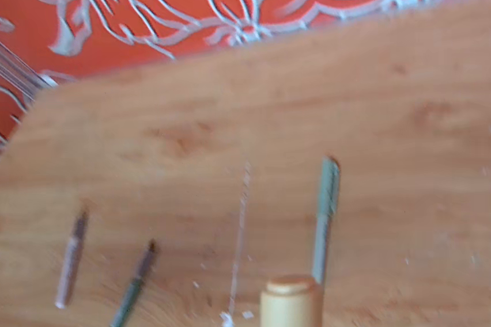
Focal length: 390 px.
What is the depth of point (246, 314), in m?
0.361
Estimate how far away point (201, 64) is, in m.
0.590
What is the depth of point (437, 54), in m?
0.420
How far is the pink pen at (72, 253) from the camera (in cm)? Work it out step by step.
True span: about 12.3 cm
Edge pixels: (60, 308), (83, 210)
Span in pixels = sqrt((83 - 60)^2 + (308 - 210)^2) = 101 px
Distance = focal length * true span / span in pixels = 390 * 12.3 / 101 = 47.5 cm
